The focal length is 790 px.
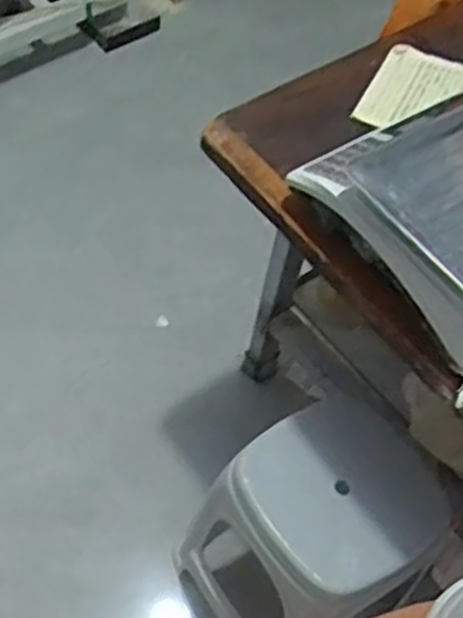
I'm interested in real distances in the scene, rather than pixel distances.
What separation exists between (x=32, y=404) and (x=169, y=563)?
450 mm

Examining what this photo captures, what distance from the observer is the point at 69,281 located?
76.42 inches

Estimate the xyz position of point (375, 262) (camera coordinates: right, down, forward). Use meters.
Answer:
(0.169, -0.053, 0.967)

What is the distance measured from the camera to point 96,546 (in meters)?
1.538

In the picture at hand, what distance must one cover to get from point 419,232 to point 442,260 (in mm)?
40

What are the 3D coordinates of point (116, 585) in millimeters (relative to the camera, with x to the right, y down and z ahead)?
(-225, 543, 1503)

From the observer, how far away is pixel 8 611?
1416 mm

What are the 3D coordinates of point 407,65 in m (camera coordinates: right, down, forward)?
(0.262, -0.365, 1.262)

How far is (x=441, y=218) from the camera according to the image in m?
0.922

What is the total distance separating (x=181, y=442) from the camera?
160.6 cm

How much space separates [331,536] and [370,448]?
6.35 inches

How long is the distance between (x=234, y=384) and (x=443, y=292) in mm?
876

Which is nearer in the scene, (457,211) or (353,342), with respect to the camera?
(457,211)

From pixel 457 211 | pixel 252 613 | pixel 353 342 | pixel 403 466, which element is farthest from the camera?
pixel 353 342

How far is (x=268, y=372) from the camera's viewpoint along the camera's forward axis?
5.771ft

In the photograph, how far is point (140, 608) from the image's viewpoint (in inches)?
58.60

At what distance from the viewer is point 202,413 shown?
1.646 meters

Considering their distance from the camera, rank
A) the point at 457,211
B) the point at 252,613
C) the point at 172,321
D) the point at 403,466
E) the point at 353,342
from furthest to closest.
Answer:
the point at 172,321
the point at 353,342
the point at 252,613
the point at 403,466
the point at 457,211

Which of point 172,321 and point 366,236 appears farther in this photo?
point 172,321

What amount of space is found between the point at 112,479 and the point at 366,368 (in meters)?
0.572

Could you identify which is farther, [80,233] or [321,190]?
[80,233]

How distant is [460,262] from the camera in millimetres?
906

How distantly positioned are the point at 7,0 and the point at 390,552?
217.4 cm
